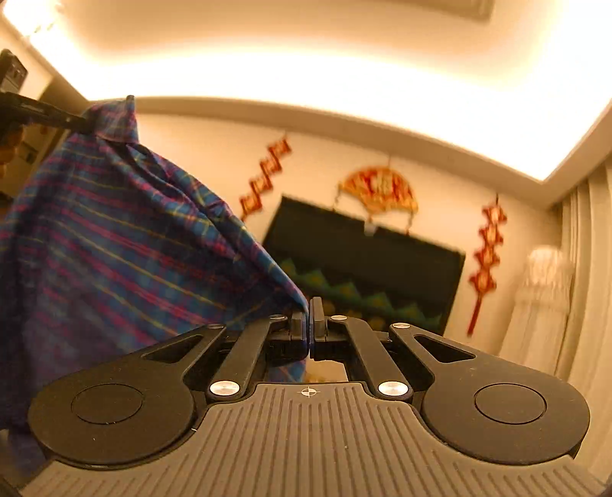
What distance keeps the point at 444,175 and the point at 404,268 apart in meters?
0.889

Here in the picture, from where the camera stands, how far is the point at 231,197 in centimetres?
241.0

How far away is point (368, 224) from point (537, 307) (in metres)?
1.335

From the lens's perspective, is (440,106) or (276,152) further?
(276,152)

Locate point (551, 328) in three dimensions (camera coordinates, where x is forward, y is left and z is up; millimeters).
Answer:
(1249, -1471, -493)

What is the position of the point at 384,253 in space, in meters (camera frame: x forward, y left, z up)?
(1.957, -0.500, -0.030)

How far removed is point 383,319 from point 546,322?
3.657 ft

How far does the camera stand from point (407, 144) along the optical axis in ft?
6.744

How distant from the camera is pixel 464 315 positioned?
1.805 m

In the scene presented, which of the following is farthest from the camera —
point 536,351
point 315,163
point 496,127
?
point 315,163

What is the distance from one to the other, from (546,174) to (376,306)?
1.653 meters

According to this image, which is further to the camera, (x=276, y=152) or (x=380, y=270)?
(x=276, y=152)

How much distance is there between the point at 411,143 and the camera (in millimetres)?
2027

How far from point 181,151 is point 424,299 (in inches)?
106.34

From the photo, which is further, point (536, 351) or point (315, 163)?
point (315, 163)

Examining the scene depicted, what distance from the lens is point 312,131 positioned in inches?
95.15

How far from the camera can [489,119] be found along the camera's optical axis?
1.728 metres

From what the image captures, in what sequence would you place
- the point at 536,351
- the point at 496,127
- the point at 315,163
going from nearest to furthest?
the point at 536,351
the point at 496,127
the point at 315,163

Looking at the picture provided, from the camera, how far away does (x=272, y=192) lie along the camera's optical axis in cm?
235.0

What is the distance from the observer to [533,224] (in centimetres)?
184.4

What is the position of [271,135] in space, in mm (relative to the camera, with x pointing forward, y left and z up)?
(2516, 385, 1057)

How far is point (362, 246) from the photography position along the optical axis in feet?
6.581

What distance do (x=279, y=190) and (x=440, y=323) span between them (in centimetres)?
161.8
